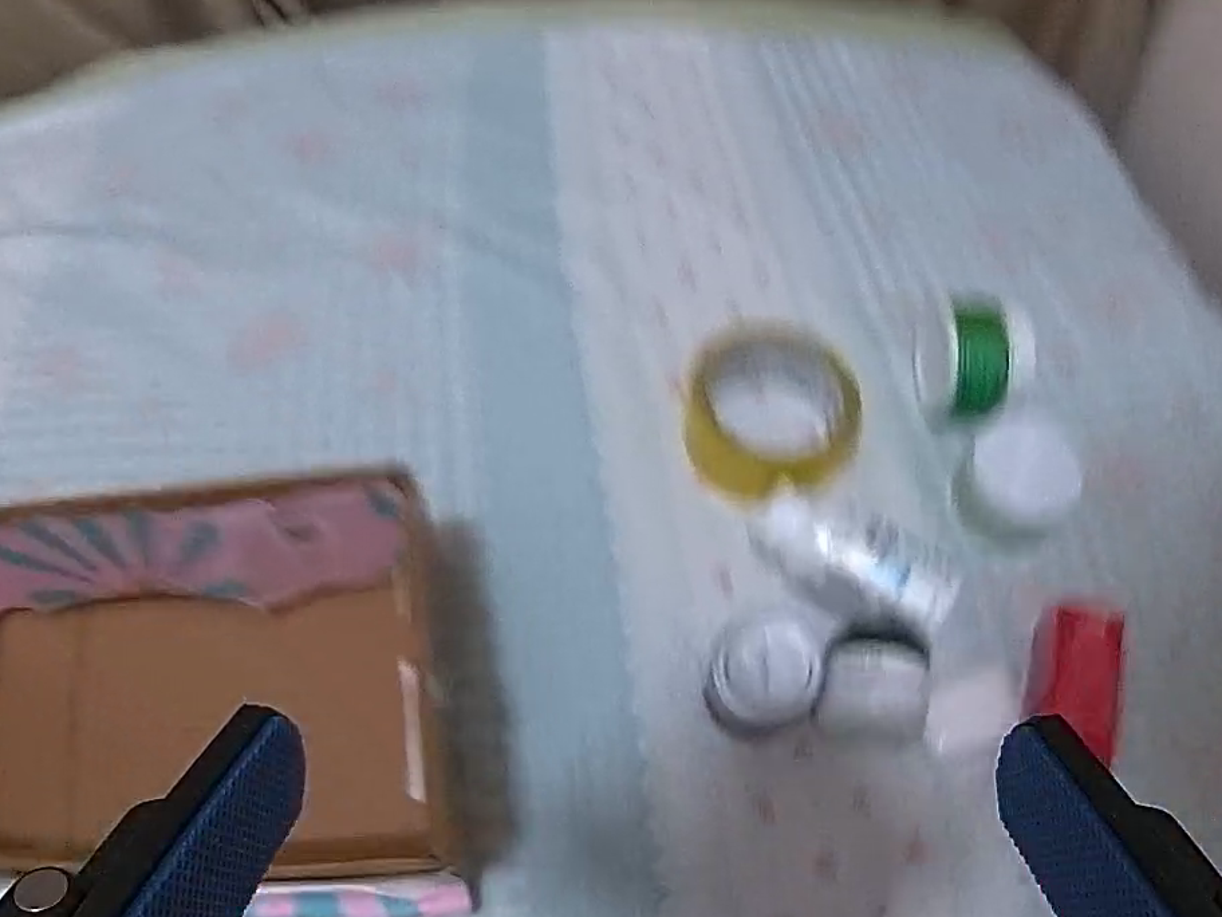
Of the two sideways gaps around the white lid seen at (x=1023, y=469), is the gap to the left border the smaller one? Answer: no
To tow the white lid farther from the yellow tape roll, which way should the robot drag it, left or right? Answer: right
